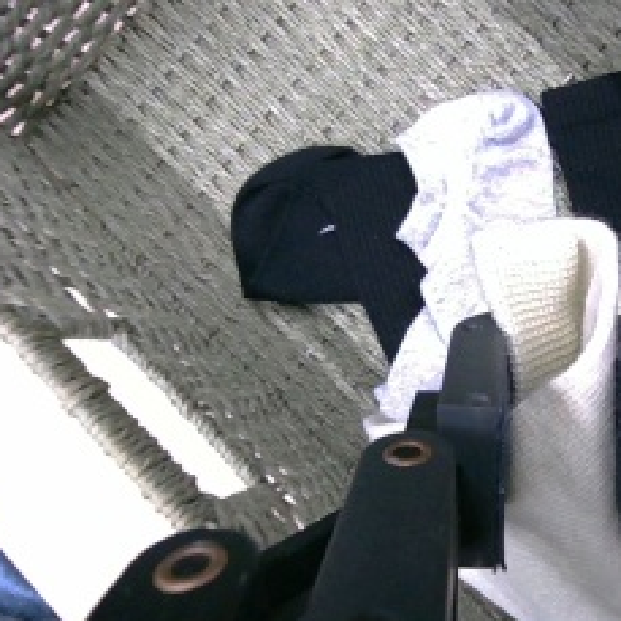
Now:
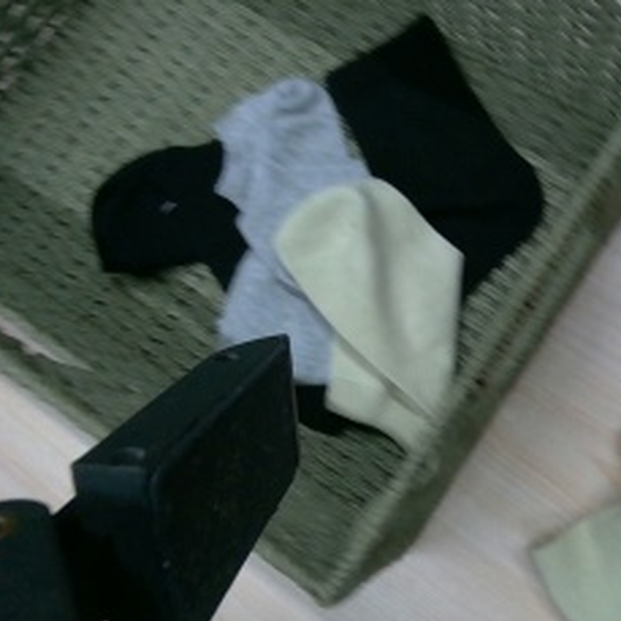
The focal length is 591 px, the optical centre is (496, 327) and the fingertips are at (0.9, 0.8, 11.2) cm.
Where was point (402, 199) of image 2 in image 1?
[618, 276]
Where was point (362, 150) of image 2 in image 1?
[572, 204]
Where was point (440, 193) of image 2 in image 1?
out of view
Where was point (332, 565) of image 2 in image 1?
out of view
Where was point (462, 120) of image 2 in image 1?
out of view
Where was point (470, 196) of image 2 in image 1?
out of view
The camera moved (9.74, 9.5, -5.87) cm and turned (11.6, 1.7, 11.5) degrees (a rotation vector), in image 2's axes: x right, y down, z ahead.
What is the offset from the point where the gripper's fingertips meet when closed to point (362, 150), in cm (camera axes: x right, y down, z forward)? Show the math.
In image 1: (572, 204)
Lens distortion: small
With the camera's turn undone = (572, 204) rotated by (-11.6, -1.7, -11.5) degrees = (539, 314)
Shift in x = 539 - 362 = 177 px
Pixels from centre = 539 - 496 = 43 px
Depth = (focal length * move right - pixels from centre * move ahead) / shift = (591 * 9.74 - 43 * (-5.87)) / 177 = (5756.34 - (-252.41)) / 177 = 6008.75 / 177 = 33.9 cm
Right of the camera = (x - centre x) * depth / focal length = (362 - 496) * 33.9 / 591 = -7.7 cm
Down from the camera = (y - centre y) * depth / focal length = (150 - 327) * 33.9 / 591 = -10.2 cm
From the fingertips = (right, down, depth) - fingertips = (-7.7, -10.2, 33.9) - (0.9, 0.8, 11.2) = (-8.6, -11.0, 22.7) cm
Would closing now pinch that exact spot? no
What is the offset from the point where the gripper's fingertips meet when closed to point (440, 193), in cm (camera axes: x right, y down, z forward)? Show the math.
In image 1: out of view, so can't triangulate
Depth: about 31.9 cm
Right of the camera = (x - centre x) * depth / focal length = (440 - 496) * 31.9 / 591 = -3.0 cm
Down from the camera = (y - centre y) * depth / focal length = (193 - 327) * 31.9 / 591 = -7.2 cm
From the fingertips = (right, down, depth) - fingertips = (-3.0, -7.2, 31.9) - (0.9, 0.8, 11.2) = (-3.9, -8.0, 20.7) cm
Would closing now pinch that exact spot? no
